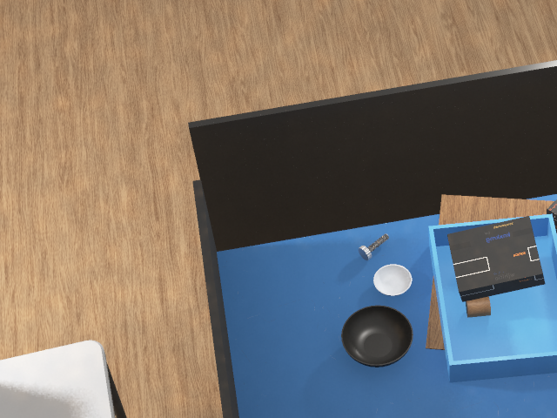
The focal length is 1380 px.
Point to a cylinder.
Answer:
(478, 307)

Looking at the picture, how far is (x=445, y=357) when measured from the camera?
3226 mm

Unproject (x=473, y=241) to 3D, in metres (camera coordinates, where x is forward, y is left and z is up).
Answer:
(3.258, -0.458, -0.077)

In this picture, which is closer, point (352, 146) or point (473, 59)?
point (352, 146)

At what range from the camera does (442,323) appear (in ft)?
10.550

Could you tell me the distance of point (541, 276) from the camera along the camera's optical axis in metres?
3.189

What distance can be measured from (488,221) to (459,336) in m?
0.304

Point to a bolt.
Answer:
(372, 247)

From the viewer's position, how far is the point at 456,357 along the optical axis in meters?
3.216

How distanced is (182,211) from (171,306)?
0.370m

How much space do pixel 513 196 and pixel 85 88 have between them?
1.631 metres

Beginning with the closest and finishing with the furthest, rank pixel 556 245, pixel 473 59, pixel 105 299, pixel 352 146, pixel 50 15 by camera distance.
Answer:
1. pixel 556 245
2. pixel 352 146
3. pixel 105 299
4. pixel 473 59
5. pixel 50 15

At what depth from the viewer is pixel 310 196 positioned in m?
3.832

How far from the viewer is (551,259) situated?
11.031 ft

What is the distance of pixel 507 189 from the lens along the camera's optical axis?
154.65 inches

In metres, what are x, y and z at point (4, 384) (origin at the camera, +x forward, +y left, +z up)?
(3.520, 0.696, -0.446)

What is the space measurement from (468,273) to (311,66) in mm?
1697

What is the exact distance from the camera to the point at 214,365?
4.040m

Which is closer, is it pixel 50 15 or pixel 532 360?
pixel 532 360
